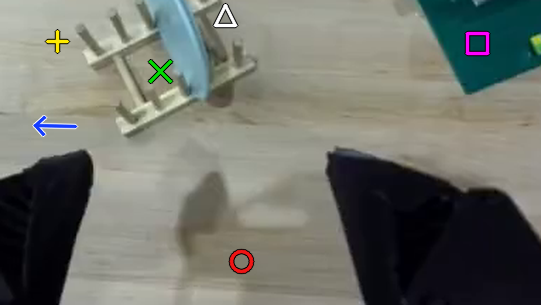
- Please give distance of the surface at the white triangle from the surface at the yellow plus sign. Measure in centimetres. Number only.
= 15.3
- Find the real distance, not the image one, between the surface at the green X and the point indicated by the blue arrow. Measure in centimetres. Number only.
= 11.9
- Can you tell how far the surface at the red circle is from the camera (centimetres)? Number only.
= 42.6
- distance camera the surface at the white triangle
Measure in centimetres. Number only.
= 45.5
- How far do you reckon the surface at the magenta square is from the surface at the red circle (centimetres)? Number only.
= 27.3
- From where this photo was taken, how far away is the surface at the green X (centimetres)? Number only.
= 44.4
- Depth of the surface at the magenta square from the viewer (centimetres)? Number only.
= 46.1
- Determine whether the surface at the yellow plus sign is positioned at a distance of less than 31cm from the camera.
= no
